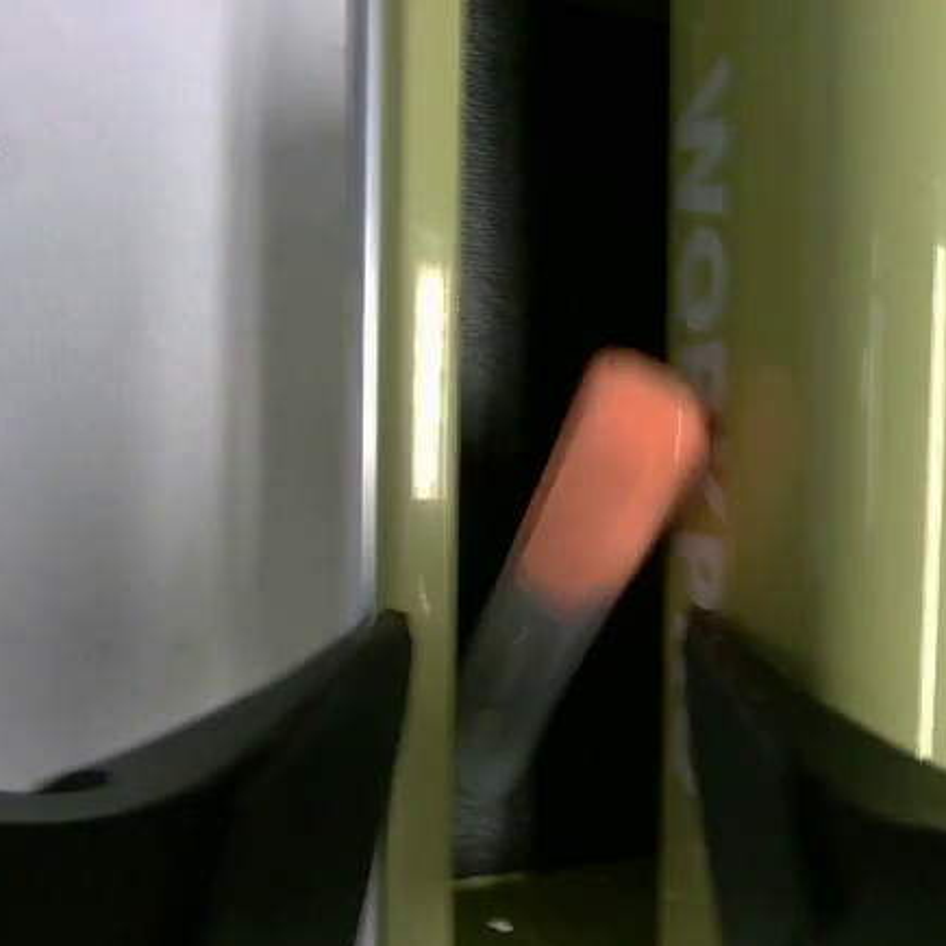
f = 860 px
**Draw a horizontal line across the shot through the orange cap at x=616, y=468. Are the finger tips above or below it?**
The finger tips appear below the orange cap at x=616, y=468 in the shot.

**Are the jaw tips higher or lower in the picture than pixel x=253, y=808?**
The jaw tips are higher in the picture.

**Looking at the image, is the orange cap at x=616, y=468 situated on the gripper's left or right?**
Right for the orange cap at x=616, y=468.

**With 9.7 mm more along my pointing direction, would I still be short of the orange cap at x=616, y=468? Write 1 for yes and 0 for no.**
1

